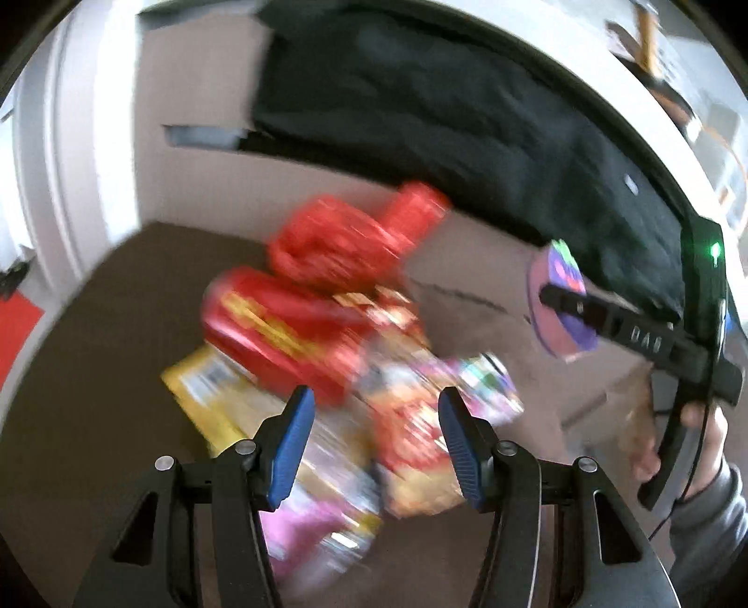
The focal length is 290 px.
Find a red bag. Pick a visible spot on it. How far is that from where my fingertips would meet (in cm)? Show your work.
Where the fingertips would meet: at (373, 391), depth ≈ 13.1 cm
Red bag: at (331, 248), depth ≈ 21.8 cm
Forward = object depth − fingertip depth = 21.8 − 13.1 = 8.7 cm
Right of the fingertips ≈ -3.3 cm
Down from the fingertips ≈ -8.8 cm
Straight-line distance = √(forward² + right² + down²) = √(8.7² + (-3.3)² + (-8.8)²) = 12.8 cm
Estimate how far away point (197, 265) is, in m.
0.245
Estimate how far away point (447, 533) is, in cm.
14.6
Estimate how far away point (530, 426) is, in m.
0.224
